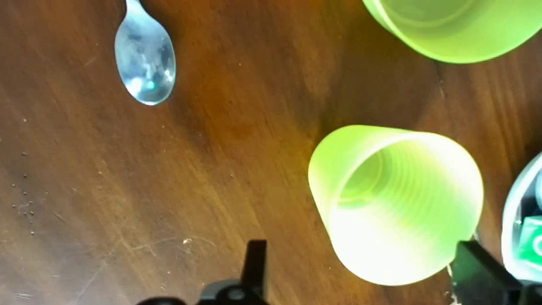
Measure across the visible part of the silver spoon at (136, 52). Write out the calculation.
Real size ≈ 2.9 cm
Endpoints: (115, 54), (173, 50)
Size in the image = √((173 − 115)² + (54 − 50)²) = 58 px
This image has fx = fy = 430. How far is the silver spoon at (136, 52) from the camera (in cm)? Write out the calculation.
Depth = focal length × real size / size in the image = 430 × 2.9 / 58 = 21.5 cm
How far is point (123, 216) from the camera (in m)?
0.258
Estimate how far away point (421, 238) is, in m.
0.231
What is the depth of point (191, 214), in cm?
26.6
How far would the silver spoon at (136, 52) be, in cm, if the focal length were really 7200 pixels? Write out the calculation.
Depth = focal length × real size / size in the image = 7200 × 2.9 / 58 = 360.0 cm
